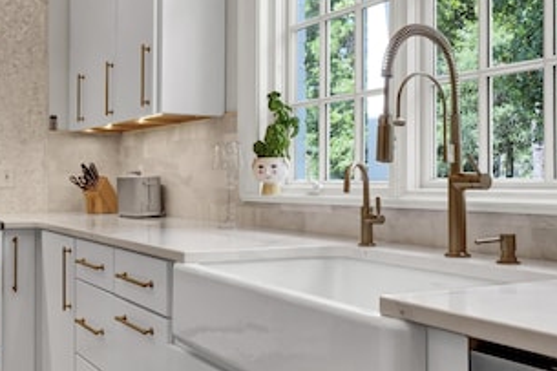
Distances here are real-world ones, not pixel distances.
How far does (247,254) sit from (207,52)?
1.32 meters

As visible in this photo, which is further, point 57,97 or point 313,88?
point 57,97

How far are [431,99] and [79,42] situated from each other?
223 cm

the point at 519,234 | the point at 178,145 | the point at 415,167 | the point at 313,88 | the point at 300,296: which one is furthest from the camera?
the point at 178,145

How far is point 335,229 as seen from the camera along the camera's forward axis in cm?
244

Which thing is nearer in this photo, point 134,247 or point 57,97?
point 134,247

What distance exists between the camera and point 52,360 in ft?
10.0

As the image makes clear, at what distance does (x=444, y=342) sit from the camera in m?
1.09

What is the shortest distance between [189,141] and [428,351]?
2.36 m

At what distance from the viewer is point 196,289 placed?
1.74 meters

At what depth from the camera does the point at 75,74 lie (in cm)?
381

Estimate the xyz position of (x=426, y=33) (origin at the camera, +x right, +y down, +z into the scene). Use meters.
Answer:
(0.36, -0.38, 1.82)

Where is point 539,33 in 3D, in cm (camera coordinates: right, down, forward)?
(66, -39, 191)

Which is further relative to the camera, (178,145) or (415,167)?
(178,145)

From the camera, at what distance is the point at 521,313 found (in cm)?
103

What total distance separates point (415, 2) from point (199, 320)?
119 cm

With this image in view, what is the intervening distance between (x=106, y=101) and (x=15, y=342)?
122 centimetres

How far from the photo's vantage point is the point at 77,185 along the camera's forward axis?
3846 millimetres

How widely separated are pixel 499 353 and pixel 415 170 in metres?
1.28

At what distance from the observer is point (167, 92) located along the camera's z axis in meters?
2.88

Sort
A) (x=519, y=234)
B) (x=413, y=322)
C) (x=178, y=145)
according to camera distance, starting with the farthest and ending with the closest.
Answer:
(x=178, y=145) → (x=519, y=234) → (x=413, y=322)

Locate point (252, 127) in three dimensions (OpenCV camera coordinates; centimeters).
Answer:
(-11, -23, 284)

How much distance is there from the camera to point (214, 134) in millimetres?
3125
